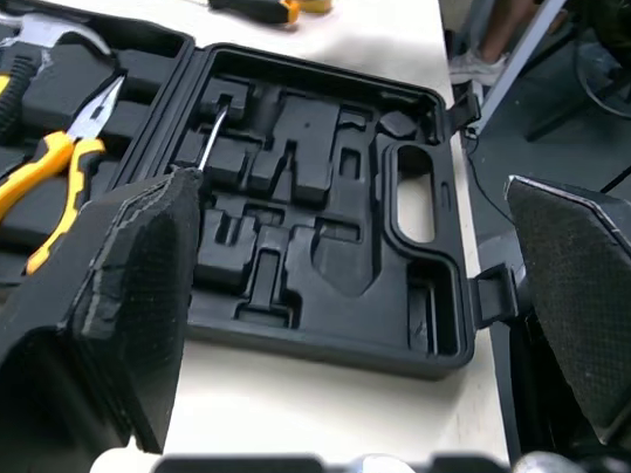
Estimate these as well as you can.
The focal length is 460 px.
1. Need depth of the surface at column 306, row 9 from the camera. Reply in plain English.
The depth is 46 centimeters.
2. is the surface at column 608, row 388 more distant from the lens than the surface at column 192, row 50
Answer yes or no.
No.
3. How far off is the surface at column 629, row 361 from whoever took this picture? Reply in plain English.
Roughly 6 centimeters from the viewpoint.
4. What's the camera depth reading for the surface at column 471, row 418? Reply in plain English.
About 24 centimeters from the camera.
